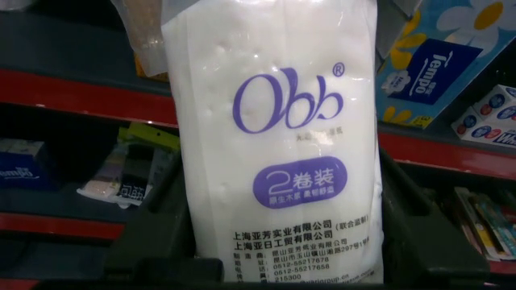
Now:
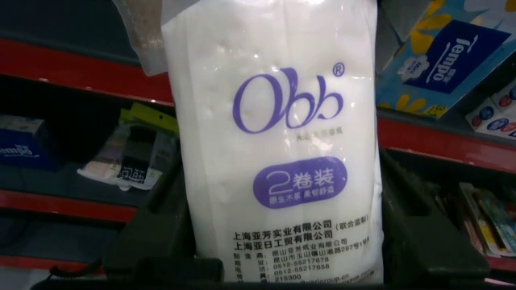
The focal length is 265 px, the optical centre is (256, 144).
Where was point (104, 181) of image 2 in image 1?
[103, 200]
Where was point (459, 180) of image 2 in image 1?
[454, 184]
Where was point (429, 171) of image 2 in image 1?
[424, 178]
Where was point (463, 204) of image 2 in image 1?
[459, 208]
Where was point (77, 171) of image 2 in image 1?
[77, 190]
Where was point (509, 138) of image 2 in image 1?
[494, 145]
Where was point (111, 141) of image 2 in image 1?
[110, 159]
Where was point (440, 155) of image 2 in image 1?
[429, 163]
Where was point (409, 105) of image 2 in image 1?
[396, 117]
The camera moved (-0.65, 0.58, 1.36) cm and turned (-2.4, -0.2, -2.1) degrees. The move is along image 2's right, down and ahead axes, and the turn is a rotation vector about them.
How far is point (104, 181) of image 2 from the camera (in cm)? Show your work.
Match in image 1: (103, 200)
Lens distortion: small
Without the rotation = (103, 200) rotated by (2.4, 0.2, 2.1) degrees = (104, 183)
Parallax in y = 183 - 181 = 2 px, too small to triangulate
Estimated depth ≈ 62.6 cm
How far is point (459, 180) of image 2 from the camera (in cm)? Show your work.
Match in image 1: (454, 184)
Lens distortion: small
Without the rotation = (454, 184) rotated by (2.4, 0.2, 2.1) degrees = (453, 180)
Parallax in x = 453 - 459 = -6 px, too small to triangulate
Estimated depth ≈ 79.5 cm
